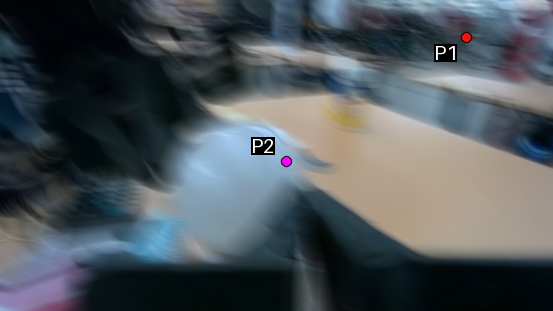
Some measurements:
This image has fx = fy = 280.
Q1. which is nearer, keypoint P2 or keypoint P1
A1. keypoint P2

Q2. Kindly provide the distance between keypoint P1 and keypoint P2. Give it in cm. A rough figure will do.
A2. 596

